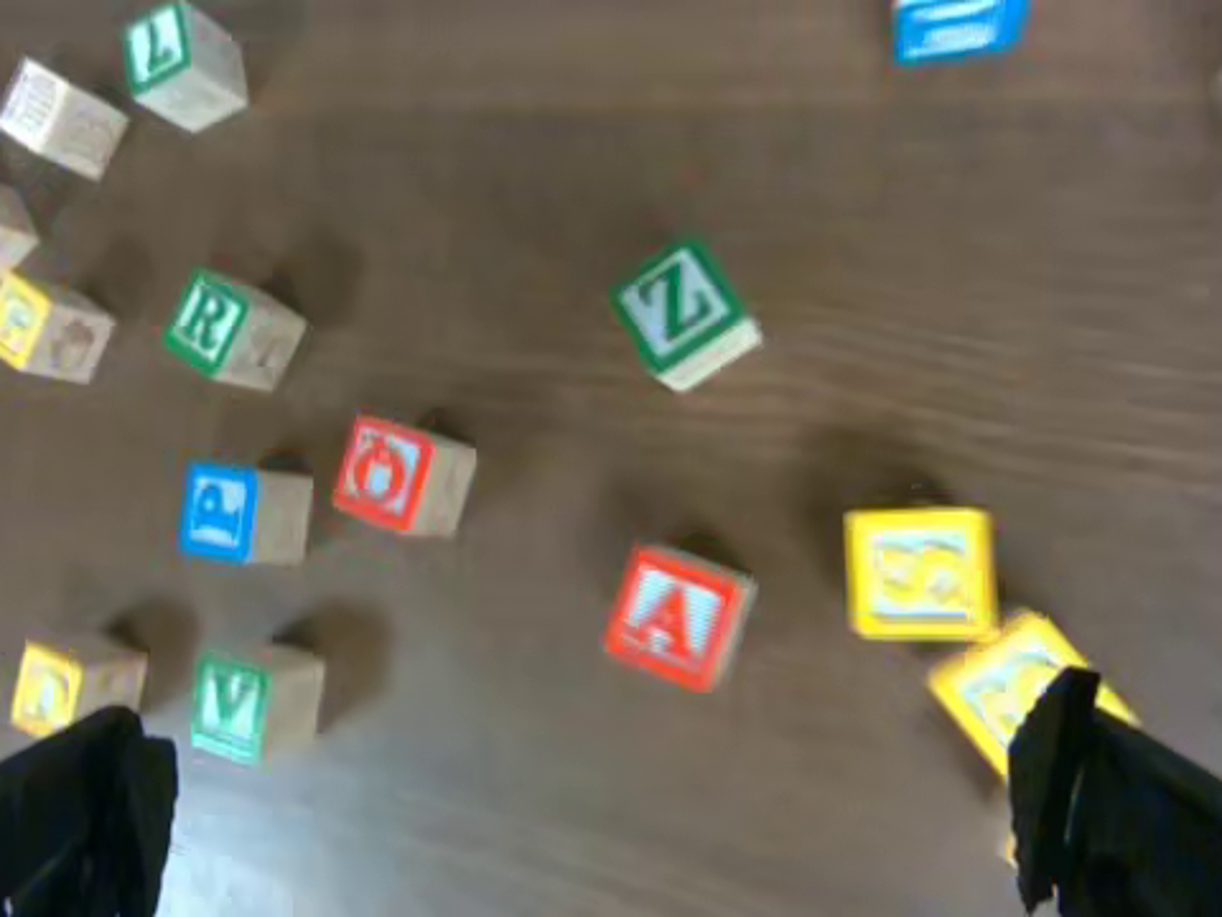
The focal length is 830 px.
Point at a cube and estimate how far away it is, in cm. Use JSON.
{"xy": [187, 75], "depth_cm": 30.3}
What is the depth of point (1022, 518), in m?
0.220
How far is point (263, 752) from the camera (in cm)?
26.6
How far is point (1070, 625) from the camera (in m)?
0.214
